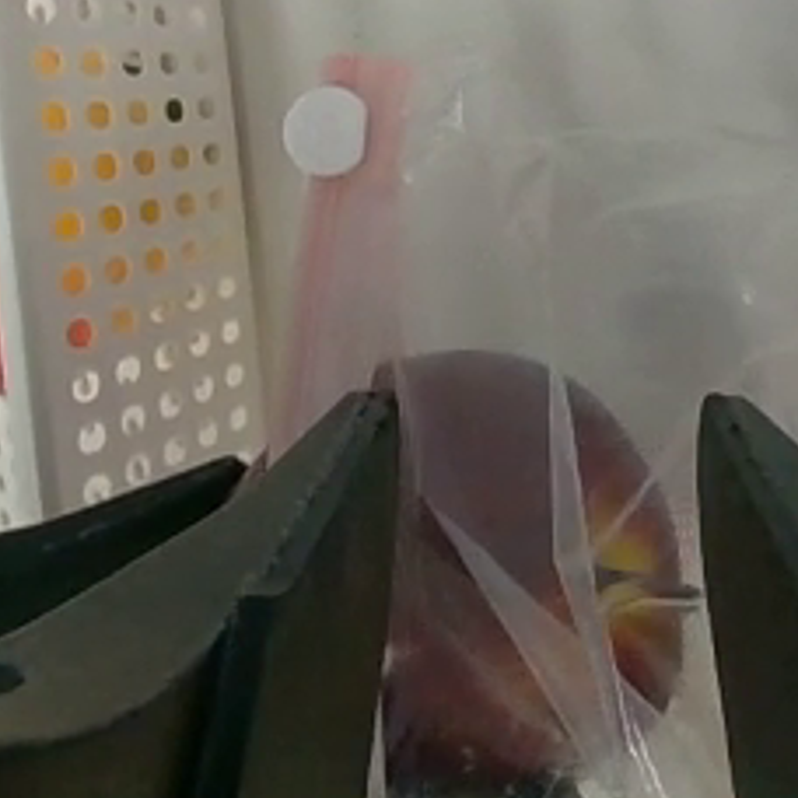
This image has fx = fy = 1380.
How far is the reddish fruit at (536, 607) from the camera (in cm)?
20.0
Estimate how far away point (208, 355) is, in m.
0.329
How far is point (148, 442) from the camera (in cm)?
30.8
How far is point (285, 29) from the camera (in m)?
0.338
